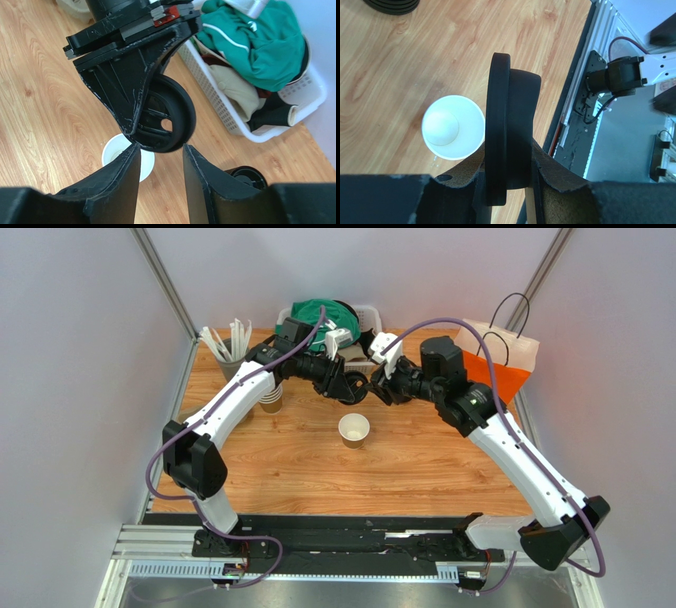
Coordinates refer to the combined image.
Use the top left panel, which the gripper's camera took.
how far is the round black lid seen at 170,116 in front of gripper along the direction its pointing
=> around 5.6 cm
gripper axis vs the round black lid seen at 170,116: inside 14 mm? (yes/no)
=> no
